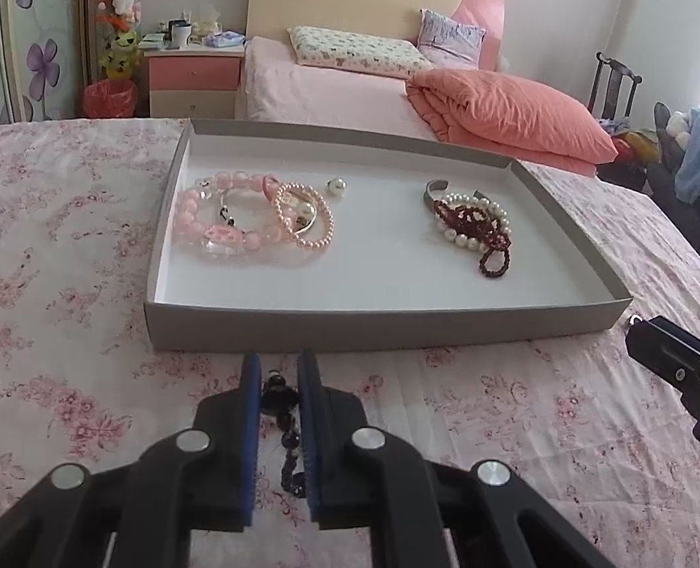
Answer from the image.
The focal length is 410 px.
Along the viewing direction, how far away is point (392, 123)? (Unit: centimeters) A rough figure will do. 129
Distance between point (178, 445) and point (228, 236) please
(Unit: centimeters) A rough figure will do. 19
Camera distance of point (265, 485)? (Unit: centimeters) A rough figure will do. 15
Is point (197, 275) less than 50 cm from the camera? yes
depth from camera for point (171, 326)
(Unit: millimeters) 170
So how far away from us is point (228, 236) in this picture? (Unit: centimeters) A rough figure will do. 24
